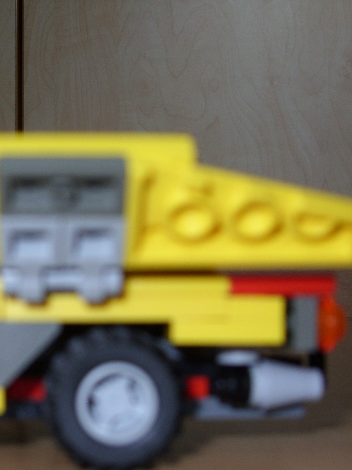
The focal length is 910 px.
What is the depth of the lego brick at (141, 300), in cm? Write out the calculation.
Endpoints: (3, 309), (286, 309)
Real size ≈ 4.1 cm
Size in pixels = 286 - 3 = 283 px
Distance = focal length × real size / size in pixels = 910 × 4.1 / 283 = 13.2 cm
